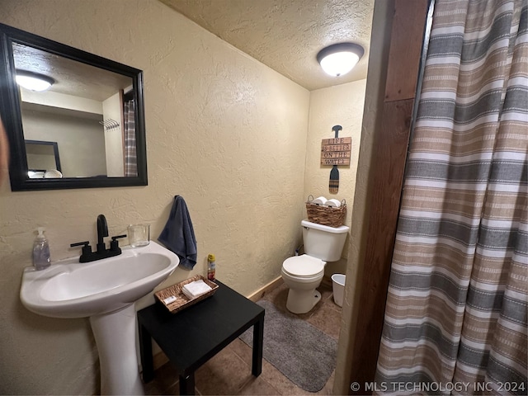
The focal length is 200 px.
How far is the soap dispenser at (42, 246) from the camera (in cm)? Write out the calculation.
Edge pixels: (41, 227), (41, 270)
Actual span ≈ 18.5 cm
Apparent span = 270 - 227 = 43 px
Depth = focal length · actual span / apparent span = 200 · 18.5 / 43 = 86.0 cm
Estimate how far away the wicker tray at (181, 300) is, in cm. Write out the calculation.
Edge pixels: (164, 307), (215, 282)
Actual span ≈ 35.3 cm
Apparent span = √((215 - 164)² + (307 - 282)²) = 57 px
Depth = focal length · actual span / apparent span = 200 · 35.3 / 57 = 123.9 cm
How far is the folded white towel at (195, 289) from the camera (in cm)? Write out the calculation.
Edge pixels: (184, 294), (207, 283)
Actual span ≈ 16.5 cm
Apparent span = √((207 - 184)² + (294 - 283)²) = 25 px
Depth = focal length · actual span / apparent span = 200 · 16.5 / 25 = 132.0 cm
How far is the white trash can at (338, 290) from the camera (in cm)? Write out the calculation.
Edge pixels: (339, 273), (337, 305)
Actual span ≈ 30.8 cm
Apparent span = √((339 - 337)² + (305 - 273)²) = 32 px
Depth = focal length · actual span / apparent span = 200 · 30.8 / 32 = 192.5 cm
